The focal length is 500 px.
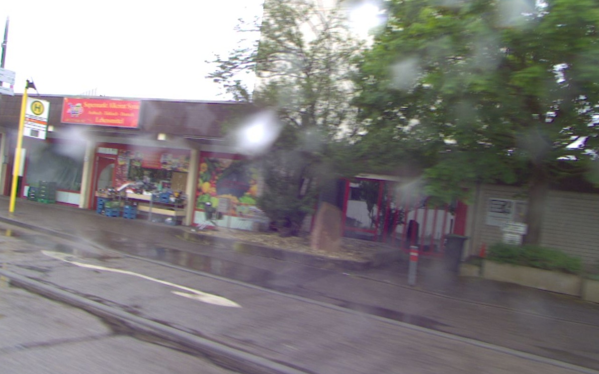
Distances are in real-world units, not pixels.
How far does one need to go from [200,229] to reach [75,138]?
7.88 meters

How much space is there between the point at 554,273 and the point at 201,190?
37.4 feet

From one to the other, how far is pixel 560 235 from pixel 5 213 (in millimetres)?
18468

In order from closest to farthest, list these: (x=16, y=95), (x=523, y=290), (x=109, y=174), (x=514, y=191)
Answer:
(x=523, y=290)
(x=16, y=95)
(x=514, y=191)
(x=109, y=174)

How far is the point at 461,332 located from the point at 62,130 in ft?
53.4

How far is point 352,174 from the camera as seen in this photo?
42.8ft

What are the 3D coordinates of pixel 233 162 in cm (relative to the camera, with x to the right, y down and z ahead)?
(-237, -84, 1759)

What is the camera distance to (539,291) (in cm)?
1273

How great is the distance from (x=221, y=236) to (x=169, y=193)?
415 cm

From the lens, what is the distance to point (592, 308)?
11731mm

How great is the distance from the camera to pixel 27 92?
1521 cm

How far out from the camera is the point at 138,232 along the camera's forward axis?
1412 cm

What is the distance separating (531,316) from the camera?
974 cm

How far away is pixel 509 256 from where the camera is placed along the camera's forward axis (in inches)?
521

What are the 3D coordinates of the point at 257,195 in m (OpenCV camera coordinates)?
(-1.46, 0.29, 16.89)

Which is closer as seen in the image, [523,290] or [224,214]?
[523,290]

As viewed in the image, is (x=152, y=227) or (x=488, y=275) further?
(x=152, y=227)

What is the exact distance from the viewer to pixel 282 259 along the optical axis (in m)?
12.2

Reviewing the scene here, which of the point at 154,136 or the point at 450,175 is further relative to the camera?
the point at 154,136

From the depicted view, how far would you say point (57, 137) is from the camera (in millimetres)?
20915

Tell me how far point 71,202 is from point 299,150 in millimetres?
12430

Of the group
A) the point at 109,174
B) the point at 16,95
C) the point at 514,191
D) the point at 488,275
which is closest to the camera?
the point at 488,275

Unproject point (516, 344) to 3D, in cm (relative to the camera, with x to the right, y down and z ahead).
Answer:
(309, 217, 719)
